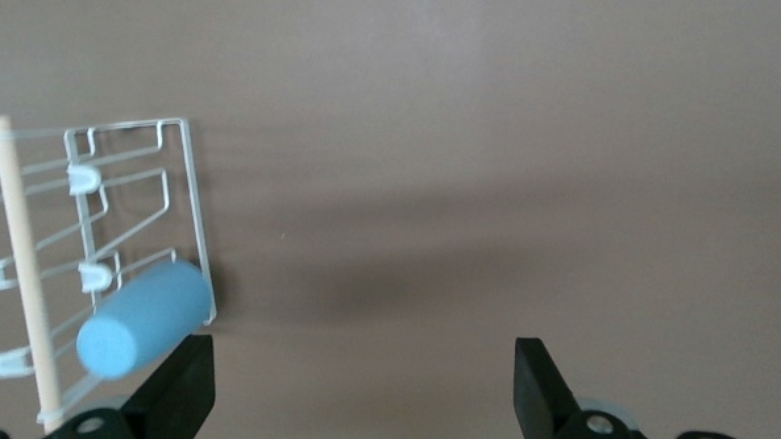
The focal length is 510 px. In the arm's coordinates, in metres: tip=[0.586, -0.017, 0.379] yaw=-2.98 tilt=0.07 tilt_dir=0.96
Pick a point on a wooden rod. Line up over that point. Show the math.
Wooden rod: pixel (20, 266)
Spot straight below the gripper: (407, 161)
Offset right in the picture ≈ -0.294 m
Offset up in the picture ≈ -0.053 m
Picture right, in the arm's axes = (cos(yaw), sin(yaw)) = (cos(-2.98), sin(-2.98)) = (-0.987, -0.161)
Picture up, in the arm's axes = (-sin(yaw), cos(yaw)) = (0.161, -0.987)
Move = offset right × picture right + offset up × picture up = -0.294 × (-0.987, -0.161) + (-0.053) × (0.161, -0.987) = (0.282, 0.100) m
Goal = tip + move = (0.586, -0.017) + (0.282, 0.100) = (0.868, 0.083) m
Length of the move = √(0.282² + 0.100²) = 0.299 m
Lined up before the move (within 0.02 m)? 0.299 ≥ 0.02, so no
